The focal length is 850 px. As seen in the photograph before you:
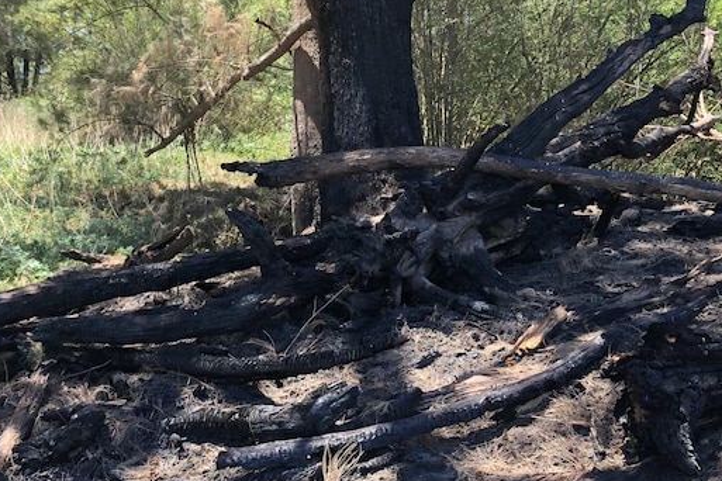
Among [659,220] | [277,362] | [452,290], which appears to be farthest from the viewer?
[659,220]

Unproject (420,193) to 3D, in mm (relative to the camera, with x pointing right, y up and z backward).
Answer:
(337, 269, -4962)

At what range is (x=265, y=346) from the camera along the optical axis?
4.43m

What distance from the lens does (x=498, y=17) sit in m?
9.04

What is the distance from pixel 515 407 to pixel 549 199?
2.53 meters

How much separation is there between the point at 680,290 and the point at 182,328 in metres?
2.52

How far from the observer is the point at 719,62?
9377 mm

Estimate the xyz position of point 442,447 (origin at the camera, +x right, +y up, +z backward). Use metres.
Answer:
(0.34, -0.86, -3.52)

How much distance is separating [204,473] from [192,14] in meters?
7.64

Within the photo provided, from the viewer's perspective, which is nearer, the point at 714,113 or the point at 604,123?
the point at 604,123

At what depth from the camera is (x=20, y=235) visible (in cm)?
684

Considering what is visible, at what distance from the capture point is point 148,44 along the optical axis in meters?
10.5

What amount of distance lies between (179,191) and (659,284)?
17.3ft

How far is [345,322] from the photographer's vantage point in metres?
4.59

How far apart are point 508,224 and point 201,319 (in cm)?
201

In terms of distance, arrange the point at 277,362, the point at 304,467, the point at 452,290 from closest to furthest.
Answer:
the point at 304,467 < the point at 277,362 < the point at 452,290

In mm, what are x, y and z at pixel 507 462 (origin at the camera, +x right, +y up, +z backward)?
(582, -886, -3402)

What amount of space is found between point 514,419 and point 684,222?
257 cm

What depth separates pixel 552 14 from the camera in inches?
369

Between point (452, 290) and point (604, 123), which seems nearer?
point (452, 290)

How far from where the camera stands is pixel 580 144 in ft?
19.5

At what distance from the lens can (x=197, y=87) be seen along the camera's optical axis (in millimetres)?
8965

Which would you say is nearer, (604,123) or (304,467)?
(304,467)
